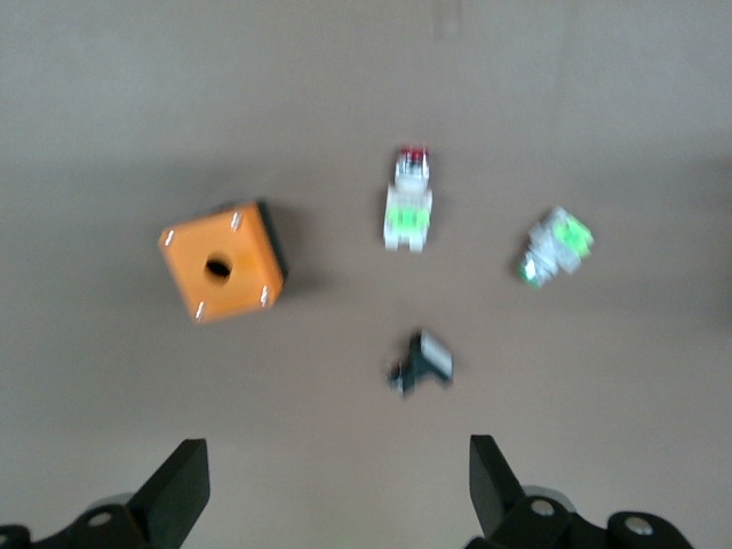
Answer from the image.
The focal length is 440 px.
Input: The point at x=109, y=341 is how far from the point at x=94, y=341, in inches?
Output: around 0.6 inches
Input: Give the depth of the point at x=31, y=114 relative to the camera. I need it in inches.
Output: around 14.7 inches
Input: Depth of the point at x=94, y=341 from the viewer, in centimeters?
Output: around 44.9 centimeters
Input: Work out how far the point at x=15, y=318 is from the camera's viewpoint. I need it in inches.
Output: around 17.4 inches
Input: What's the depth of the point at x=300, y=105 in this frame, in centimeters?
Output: around 36.5 centimeters
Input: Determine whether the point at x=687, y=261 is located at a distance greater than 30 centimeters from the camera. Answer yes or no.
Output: yes
